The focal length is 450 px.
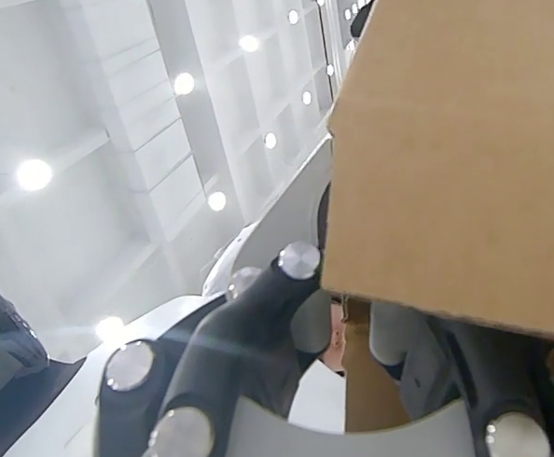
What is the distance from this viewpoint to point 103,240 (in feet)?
15.313

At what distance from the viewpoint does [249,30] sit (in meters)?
5.463

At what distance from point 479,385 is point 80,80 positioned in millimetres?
4794

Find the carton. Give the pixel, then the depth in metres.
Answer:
(551, 186), 0.064 metres

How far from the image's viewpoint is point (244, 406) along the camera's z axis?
72 mm

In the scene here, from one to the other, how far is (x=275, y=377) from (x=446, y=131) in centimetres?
5.0

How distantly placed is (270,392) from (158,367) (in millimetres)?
19

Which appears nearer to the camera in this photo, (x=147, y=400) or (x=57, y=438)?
(x=147, y=400)

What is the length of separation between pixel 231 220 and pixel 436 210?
221.69 inches

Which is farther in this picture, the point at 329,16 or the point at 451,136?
the point at 329,16

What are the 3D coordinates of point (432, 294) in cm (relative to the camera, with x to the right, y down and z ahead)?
(2.1, 0.9, 6.0)

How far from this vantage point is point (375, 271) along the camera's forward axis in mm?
63

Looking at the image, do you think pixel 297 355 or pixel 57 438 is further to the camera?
pixel 57 438

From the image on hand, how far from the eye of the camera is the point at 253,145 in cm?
577.1

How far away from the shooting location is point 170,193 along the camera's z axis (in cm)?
488.6

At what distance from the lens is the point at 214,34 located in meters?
4.965

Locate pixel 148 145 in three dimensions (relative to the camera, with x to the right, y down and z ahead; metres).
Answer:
(-1.242, -0.832, 4.626)

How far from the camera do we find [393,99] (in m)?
0.078
